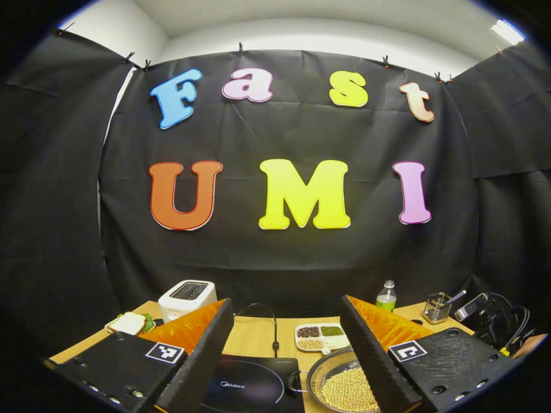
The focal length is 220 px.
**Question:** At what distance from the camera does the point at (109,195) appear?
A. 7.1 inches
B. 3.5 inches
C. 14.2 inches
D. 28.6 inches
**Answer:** D

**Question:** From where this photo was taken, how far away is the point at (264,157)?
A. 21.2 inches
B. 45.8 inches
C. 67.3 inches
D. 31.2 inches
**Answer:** D

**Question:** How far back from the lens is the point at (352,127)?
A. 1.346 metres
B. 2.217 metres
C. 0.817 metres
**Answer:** C

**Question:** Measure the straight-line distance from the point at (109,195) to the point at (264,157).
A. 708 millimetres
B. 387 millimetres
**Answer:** A

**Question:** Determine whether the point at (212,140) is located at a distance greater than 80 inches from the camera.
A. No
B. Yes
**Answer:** A

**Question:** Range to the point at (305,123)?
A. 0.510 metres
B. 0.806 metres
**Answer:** B

